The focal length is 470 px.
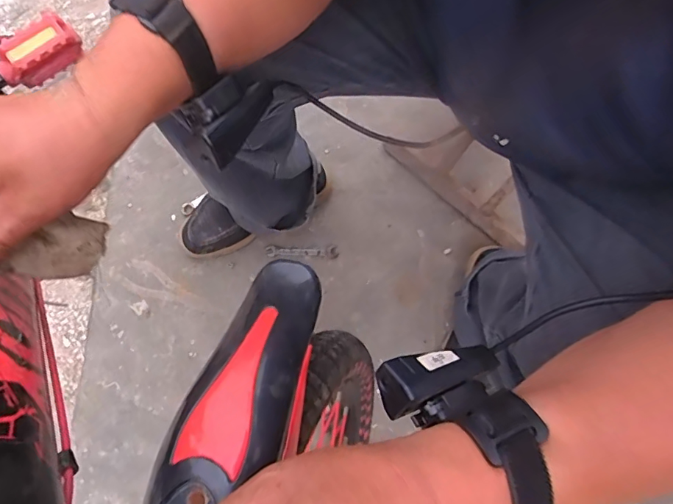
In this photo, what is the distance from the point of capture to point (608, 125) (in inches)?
10.91

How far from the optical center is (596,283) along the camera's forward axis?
37.5 centimetres

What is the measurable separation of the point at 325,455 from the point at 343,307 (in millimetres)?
546

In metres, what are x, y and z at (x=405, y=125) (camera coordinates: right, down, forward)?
(0.118, -0.219, 0.828)

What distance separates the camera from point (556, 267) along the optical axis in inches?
15.95

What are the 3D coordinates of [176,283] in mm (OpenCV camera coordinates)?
(-264, 53, 763)

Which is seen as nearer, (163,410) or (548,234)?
(548,234)

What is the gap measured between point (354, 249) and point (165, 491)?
22.89 inches

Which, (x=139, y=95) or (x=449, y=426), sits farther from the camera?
(x=139, y=95)

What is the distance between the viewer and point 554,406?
247 mm

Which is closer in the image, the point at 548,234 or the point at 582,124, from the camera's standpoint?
the point at 582,124

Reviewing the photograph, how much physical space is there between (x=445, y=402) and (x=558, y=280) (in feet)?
0.61

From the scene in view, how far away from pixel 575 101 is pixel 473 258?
534 millimetres

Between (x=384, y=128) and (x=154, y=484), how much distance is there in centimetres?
69.5

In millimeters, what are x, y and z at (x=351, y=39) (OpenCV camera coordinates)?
(12, -178, 397)

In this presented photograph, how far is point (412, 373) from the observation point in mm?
278

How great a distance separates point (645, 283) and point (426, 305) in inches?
17.69

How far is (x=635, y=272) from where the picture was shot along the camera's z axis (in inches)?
14.09

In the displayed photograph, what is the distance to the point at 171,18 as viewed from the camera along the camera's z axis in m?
0.28

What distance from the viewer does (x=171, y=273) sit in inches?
30.23

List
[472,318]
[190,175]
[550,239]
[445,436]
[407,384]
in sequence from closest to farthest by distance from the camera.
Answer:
1. [445,436]
2. [407,384]
3. [550,239]
4. [472,318]
5. [190,175]

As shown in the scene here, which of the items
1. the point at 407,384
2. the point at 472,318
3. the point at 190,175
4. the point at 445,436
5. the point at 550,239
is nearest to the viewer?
the point at 445,436

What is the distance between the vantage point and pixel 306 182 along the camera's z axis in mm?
691
